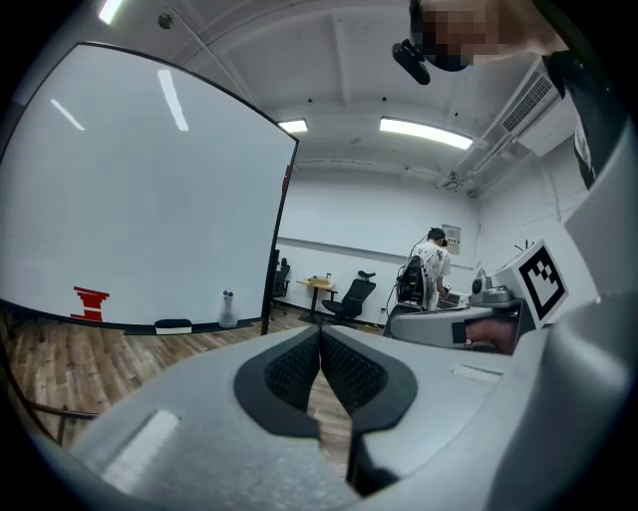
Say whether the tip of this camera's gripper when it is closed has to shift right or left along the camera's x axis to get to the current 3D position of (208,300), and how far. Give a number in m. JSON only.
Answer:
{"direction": "left", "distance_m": 0.397}

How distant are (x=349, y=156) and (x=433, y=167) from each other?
1701 mm

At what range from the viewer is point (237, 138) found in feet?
1.488

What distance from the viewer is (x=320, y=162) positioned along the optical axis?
286.2cm

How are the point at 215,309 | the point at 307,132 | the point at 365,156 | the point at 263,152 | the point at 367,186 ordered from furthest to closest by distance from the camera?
the point at 367,186 > the point at 365,156 > the point at 307,132 > the point at 263,152 > the point at 215,309

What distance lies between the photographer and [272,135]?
56.4 centimetres

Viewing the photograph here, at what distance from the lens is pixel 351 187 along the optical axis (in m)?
3.001

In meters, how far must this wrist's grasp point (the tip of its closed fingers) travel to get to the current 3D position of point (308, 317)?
2.811

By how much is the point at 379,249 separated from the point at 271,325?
237.3cm

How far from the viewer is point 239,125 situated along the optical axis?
1.457ft

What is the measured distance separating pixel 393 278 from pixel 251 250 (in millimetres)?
2795

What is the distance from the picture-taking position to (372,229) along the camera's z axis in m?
2.873

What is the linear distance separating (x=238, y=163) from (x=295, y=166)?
3.158 meters

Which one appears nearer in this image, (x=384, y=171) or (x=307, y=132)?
(x=307, y=132)

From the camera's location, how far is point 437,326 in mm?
110

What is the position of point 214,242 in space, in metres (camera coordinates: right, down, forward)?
(-0.358, -0.039, 0.461)

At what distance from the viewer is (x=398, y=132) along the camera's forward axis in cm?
147.8

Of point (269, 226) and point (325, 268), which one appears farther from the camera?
point (325, 268)

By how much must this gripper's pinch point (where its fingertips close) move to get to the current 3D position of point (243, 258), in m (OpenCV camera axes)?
(-0.299, -0.031, 0.442)

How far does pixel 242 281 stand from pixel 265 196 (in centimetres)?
36.6

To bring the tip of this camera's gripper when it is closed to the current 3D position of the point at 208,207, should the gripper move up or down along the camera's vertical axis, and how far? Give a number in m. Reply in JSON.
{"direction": "up", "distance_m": 0.209}

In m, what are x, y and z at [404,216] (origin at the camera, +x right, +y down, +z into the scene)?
(1.739, -0.753, 2.755)

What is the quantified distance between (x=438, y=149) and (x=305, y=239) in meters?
3.122

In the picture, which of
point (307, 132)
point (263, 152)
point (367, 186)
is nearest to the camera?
point (263, 152)

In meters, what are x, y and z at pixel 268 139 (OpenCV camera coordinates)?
(-0.219, -0.505, 0.554)

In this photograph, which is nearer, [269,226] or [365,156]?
[269,226]

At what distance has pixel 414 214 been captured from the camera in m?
2.714
